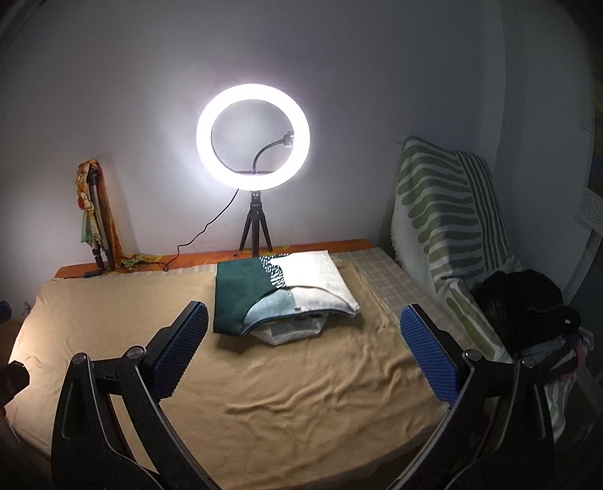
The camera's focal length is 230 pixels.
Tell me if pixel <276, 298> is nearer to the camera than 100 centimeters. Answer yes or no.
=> yes
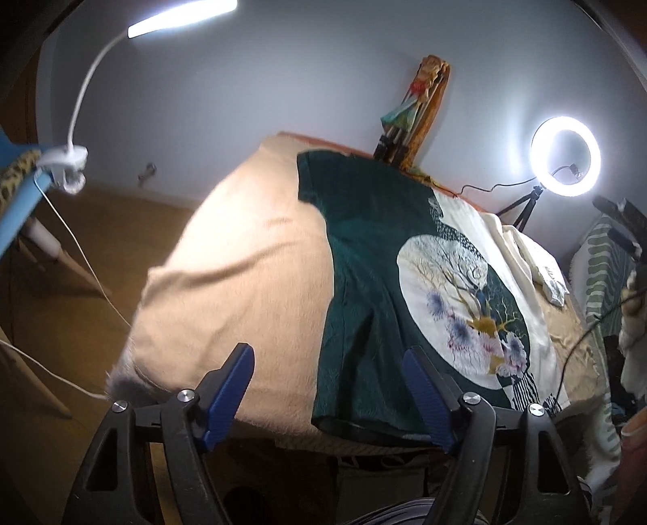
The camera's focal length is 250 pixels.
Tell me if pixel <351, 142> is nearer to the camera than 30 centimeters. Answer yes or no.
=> no
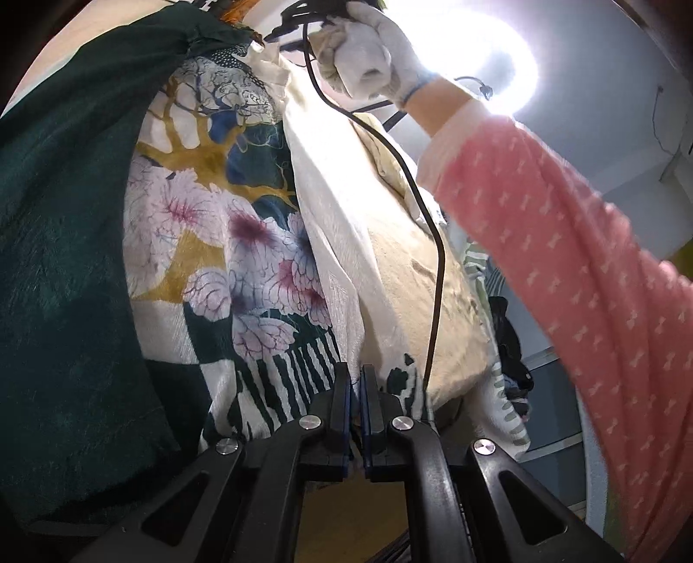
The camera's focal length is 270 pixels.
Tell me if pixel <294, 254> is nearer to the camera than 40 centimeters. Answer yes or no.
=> yes
